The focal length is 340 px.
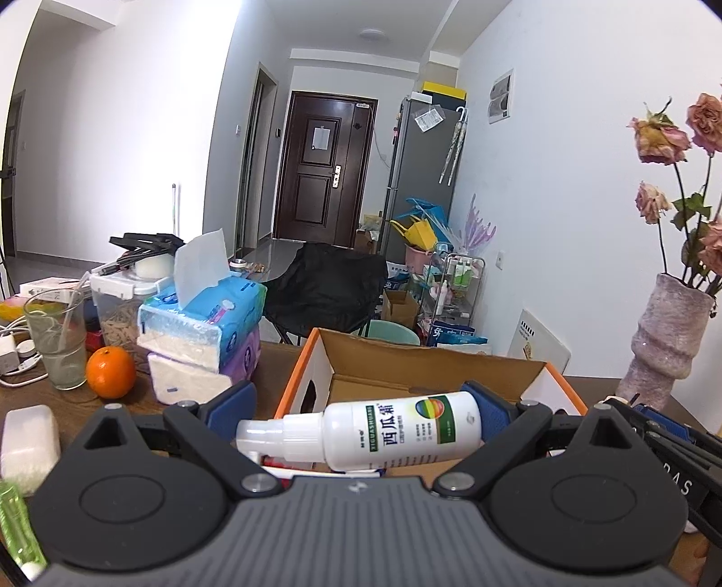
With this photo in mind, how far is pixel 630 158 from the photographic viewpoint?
0.74 m

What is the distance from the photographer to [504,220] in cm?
171.1

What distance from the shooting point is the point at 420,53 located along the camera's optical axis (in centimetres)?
315.4

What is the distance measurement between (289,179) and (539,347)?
3.99 m

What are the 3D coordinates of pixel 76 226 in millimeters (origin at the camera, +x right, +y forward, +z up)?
(-2705, 2307, 712)

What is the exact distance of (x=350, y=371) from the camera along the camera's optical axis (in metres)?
0.43

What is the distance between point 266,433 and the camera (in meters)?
0.12

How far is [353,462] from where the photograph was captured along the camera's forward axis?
4.37 inches

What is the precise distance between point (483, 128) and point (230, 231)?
7.958 feet

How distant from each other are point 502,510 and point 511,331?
1.61 meters

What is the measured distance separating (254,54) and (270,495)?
345.3cm

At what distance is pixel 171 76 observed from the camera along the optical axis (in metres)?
1.91

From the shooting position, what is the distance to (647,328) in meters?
0.40

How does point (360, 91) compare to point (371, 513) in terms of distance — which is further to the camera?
point (360, 91)

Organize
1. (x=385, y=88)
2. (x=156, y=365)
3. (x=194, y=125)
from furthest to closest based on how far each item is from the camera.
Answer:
(x=385, y=88) → (x=194, y=125) → (x=156, y=365)

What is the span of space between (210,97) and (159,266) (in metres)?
2.40

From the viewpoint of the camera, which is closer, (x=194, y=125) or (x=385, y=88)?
(x=194, y=125)

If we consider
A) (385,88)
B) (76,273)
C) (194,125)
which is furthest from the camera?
(385,88)

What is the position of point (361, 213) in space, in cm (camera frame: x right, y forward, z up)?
(1.9, 448.7, 119.2)

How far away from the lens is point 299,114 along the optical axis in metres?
4.02

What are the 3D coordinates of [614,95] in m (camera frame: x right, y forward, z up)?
(0.898, 0.759, 0.722)

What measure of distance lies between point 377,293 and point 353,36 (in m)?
3.31

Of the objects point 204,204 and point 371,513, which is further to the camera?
point 204,204
